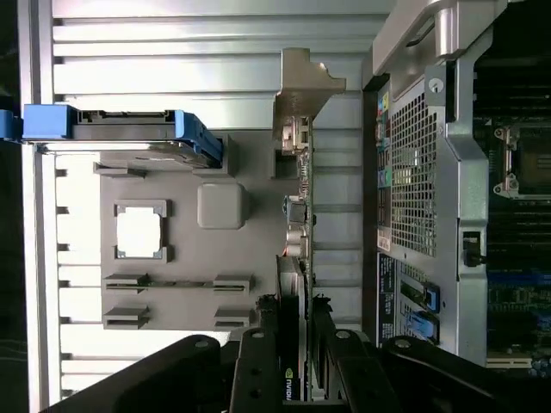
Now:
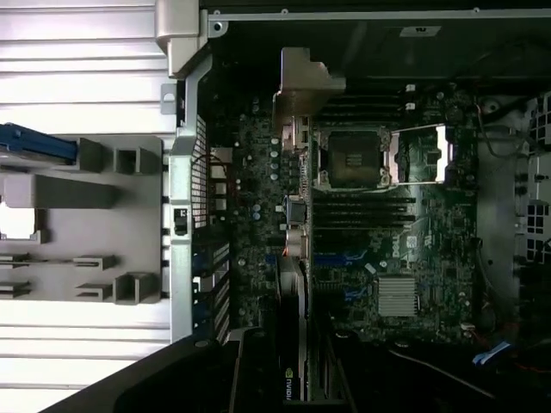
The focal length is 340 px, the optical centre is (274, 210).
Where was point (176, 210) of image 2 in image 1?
[465, 233]
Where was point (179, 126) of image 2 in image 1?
[449, 121]
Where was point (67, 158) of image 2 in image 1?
[215, 160]
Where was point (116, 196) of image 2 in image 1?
[253, 206]
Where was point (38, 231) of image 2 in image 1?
[163, 248]
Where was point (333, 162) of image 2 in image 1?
[522, 164]
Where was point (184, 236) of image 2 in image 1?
[477, 267]
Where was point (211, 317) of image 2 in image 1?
hidden
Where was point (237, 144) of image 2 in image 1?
hidden
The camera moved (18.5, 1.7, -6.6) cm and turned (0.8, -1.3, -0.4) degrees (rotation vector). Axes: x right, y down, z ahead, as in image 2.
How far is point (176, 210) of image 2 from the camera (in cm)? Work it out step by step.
In image 1: (465, 233)
Lens distortion: small
Corrected for the turn = (465, 233) rotated by (-0.8, 1.3, 0.4) degrees = (475, 239)
Parallax in x = 475 - 176 = 299 px
Pixels from centre = 475 - 274 = 201 px
Depth = (focal length × move right - pixels from centre × move ahead) / parallax = (340 × 18.5 - 201 × (-6.6)) / 299 = (6290 - (-1326.6)) / 299 = 7616.6 / 299 = 25.5 cm
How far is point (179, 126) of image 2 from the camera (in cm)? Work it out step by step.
In image 1: (449, 121)
Lens distortion: small
Corrected for the turn = (449, 121) rotated by (-0.8, 1.3, 0.4) degrees = (459, 126)
Parallax in x = 459 - 179 = 280 px
Pixels from centre = 459 - 274 = 185 px
Depth = (focal length × move right - pixels from centre × move ahead) / parallax = (340 × 18.5 - 185 × (-6.6)) / 280 = (6290 - (-1221)) / 280 = 7511 / 280 = 26.8 cm
